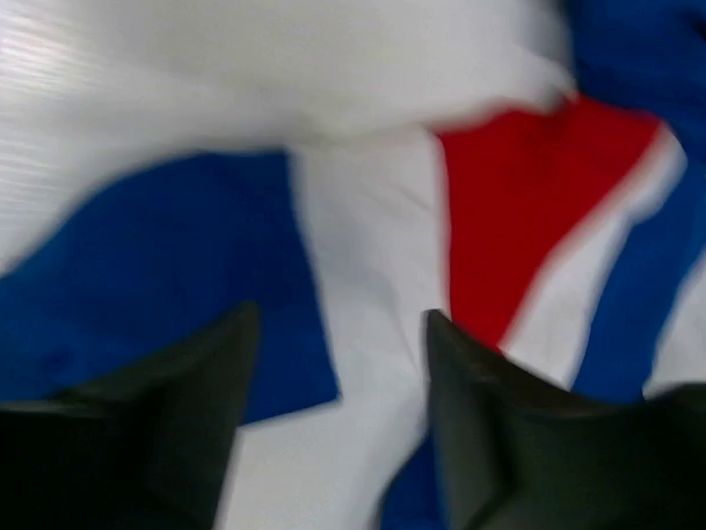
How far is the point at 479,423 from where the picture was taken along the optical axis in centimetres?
7.6

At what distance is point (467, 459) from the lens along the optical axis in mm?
83

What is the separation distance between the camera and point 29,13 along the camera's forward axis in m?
0.160

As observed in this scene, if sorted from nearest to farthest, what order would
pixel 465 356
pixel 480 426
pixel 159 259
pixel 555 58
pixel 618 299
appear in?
pixel 480 426, pixel 465 356, pixel 159 259, pixel 555 58, pixel 618 299

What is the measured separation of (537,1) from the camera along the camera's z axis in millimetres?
249

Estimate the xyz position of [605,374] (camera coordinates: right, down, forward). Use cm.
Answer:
(20.6, 8.9, 36.7)

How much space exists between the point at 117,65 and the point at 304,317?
14.4 centimetres

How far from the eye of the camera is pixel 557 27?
0.261 m

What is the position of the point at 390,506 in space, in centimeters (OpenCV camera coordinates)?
(2.8, 18.5, 34.8)

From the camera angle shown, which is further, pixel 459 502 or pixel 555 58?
pixel 555 58

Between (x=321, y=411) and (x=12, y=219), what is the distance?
0.635ft

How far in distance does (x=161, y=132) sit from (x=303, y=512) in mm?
276

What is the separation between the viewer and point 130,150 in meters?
0.190

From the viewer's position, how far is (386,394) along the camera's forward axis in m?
0.302

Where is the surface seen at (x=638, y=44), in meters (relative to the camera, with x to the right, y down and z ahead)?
(0.156, -0.120, 0.244)

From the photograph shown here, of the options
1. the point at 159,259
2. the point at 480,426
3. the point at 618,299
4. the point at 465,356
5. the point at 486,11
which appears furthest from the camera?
the point at 618,299

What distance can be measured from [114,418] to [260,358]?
0.186 metres

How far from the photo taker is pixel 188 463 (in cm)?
8.8

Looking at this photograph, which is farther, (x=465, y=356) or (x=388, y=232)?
(x=388, y=232)

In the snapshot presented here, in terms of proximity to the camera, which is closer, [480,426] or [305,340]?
[480,426]

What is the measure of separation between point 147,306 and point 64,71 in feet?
0.333

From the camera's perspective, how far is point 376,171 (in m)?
0.245

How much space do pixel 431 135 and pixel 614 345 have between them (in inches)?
9.39
